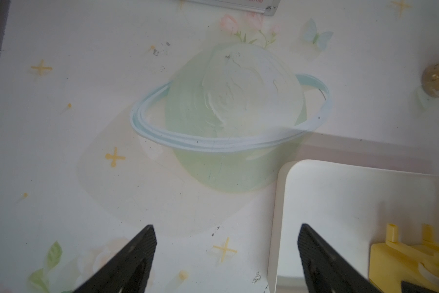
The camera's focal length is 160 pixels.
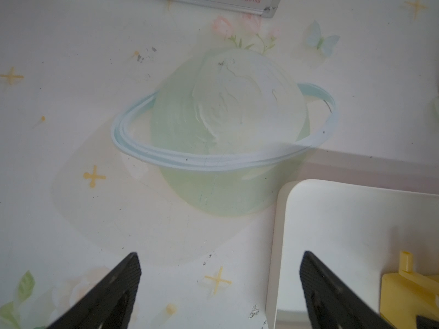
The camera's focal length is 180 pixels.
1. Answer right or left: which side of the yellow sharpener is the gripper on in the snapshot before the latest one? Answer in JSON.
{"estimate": "left"}
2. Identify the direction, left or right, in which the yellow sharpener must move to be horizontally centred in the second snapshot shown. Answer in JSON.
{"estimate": "left"}
